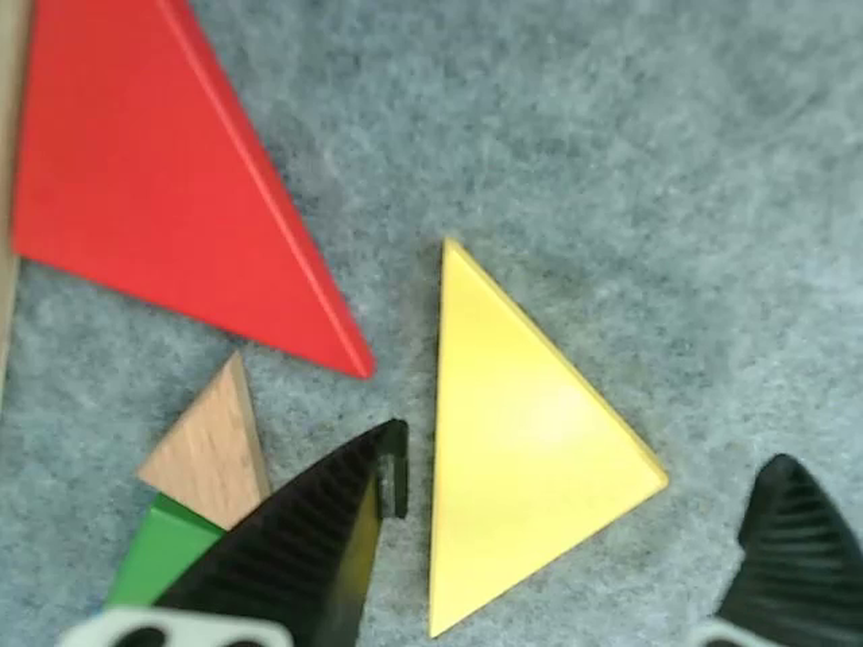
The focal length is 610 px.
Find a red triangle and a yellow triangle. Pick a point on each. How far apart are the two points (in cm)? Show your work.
Red triangle: at (151, 194), depth ≈ 10.3 cm
Yellow triangle: at (541, 465), depth ≈ 12.4 cm
Gap across the image ≈ 8.5 cm
Depth gap = 12.4 - 10.3 = 2.1 cm
Total distance = sqrt(gap across the image^2 + depth gap^2) = sqrt(8.5^2 + 2.1^2) = 8.8 cm
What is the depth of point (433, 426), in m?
0.131
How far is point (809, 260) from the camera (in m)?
0.117
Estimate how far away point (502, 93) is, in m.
0.105
